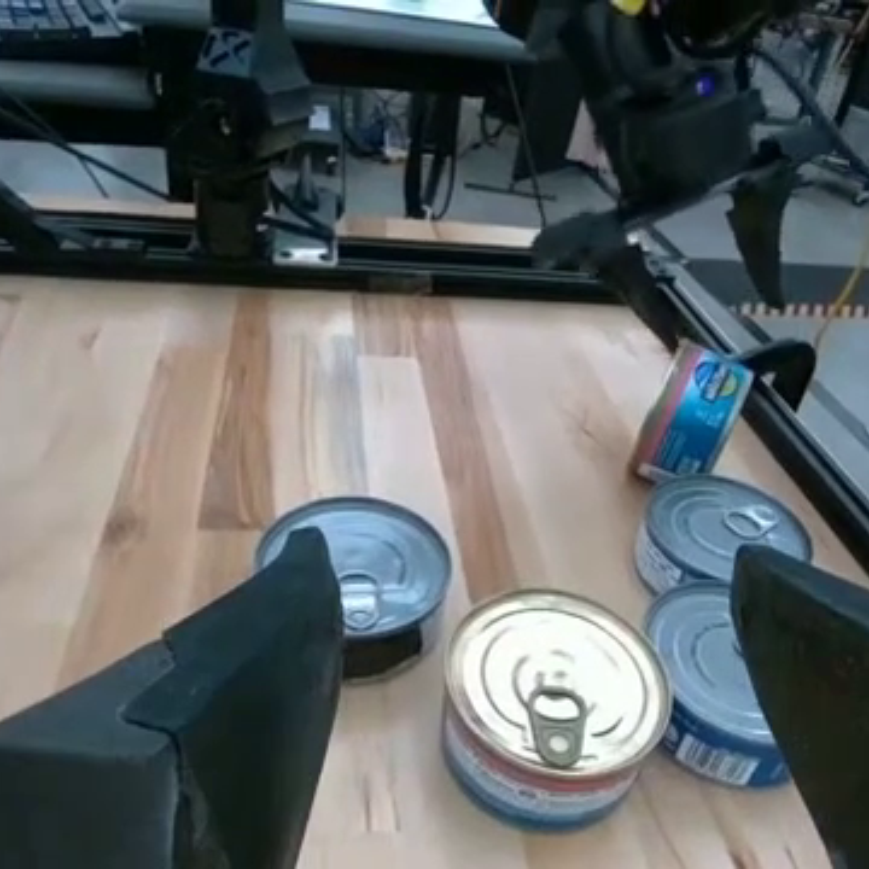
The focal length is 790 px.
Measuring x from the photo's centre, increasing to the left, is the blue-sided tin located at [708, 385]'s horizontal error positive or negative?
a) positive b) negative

b

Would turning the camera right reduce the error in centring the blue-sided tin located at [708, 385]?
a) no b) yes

b

